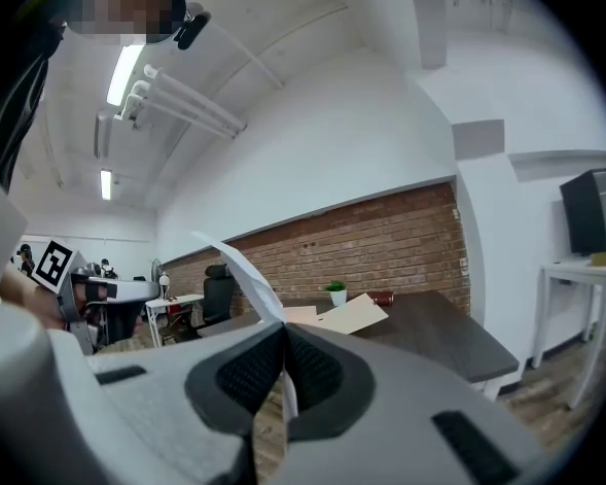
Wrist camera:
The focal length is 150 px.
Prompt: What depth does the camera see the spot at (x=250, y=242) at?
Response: about 1.62 metres

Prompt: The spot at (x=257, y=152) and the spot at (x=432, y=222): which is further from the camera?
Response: the spot at (x=257, y=152)

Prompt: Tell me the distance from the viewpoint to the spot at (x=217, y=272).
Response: about 1.62 metres

